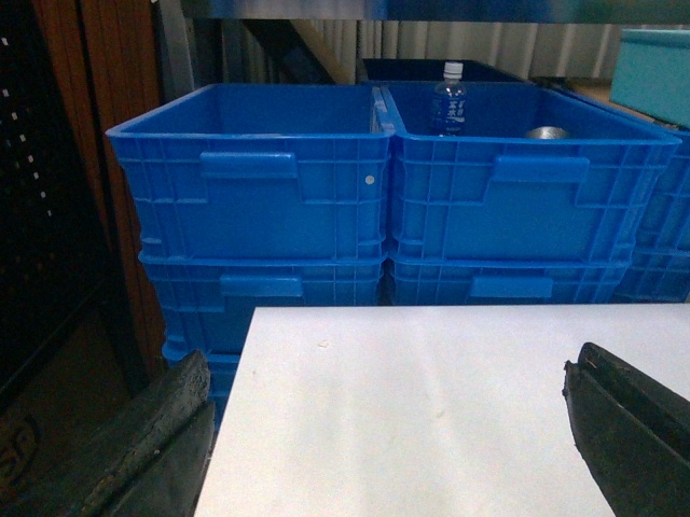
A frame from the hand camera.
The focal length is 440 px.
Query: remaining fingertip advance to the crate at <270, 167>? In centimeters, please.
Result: 37.8
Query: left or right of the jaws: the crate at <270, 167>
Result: left
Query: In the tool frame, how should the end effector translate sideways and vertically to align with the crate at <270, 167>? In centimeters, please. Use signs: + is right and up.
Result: (-9.6, -7.3)
